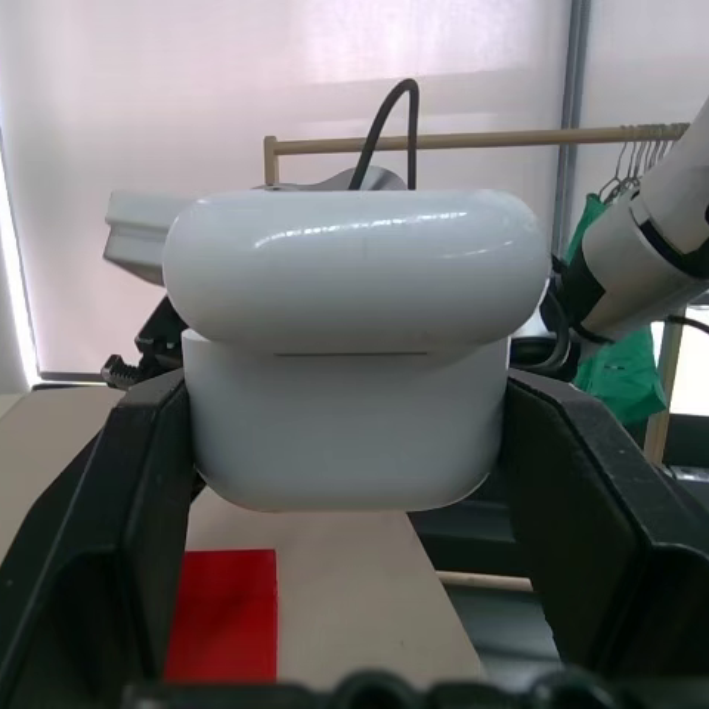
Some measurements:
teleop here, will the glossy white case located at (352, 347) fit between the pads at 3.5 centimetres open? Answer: no
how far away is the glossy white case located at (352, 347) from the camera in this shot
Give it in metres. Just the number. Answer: 0.08
